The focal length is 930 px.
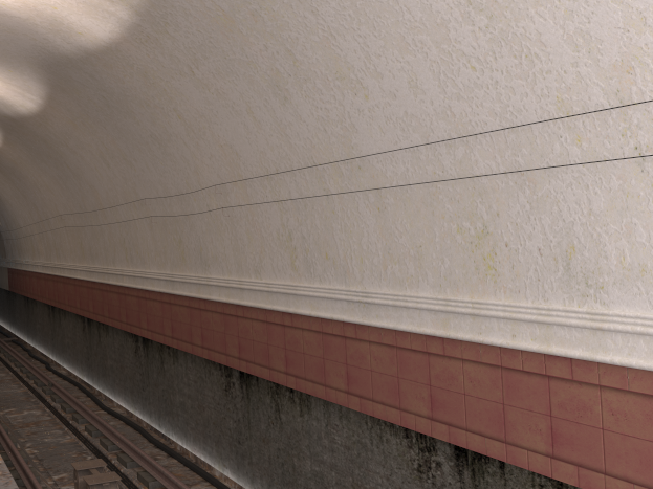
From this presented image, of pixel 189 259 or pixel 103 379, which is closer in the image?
pixel 189 259

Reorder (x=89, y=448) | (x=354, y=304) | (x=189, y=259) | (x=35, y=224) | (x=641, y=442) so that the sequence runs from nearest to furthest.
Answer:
(x=641, y=442), (x=354, y=304), (x=189, y=259), (x=89, y=448), (x=35, y=224)

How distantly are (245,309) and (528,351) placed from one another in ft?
14.4

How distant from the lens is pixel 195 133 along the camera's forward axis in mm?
8886

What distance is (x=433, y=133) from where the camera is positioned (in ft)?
18.1

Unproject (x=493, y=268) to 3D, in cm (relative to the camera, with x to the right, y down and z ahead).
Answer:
(95, 14, 539)

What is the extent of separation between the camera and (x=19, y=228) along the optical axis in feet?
75.1

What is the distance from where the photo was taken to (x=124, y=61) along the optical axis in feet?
28.6

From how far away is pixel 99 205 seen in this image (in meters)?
14.1

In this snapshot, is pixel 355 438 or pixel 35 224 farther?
pixel 35 224

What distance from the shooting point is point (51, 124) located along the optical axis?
1282 cm

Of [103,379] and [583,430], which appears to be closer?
[583,430]

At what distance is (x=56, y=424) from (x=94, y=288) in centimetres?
248

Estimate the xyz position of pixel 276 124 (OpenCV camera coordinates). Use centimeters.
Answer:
(-40, -95, 729)

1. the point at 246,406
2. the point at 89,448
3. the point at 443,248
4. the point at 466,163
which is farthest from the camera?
the point at 89,448

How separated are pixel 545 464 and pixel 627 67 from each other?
2235 millimetres

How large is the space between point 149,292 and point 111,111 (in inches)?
115

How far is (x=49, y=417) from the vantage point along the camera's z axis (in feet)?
48.8

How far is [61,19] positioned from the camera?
8.40 metres

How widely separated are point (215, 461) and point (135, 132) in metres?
3.85

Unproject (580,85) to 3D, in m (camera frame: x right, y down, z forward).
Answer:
(1.17, -0.74, 4.33)

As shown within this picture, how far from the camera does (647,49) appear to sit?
3.91 m

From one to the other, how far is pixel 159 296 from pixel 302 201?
4979 millimetres
